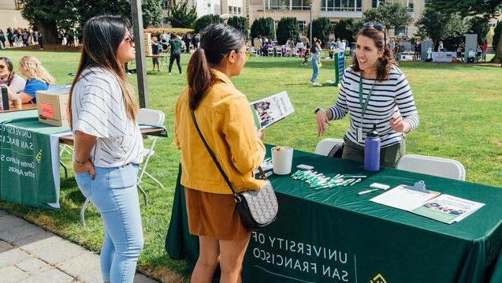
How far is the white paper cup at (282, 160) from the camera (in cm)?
285.4
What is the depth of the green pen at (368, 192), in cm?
250.6
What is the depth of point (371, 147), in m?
2.809
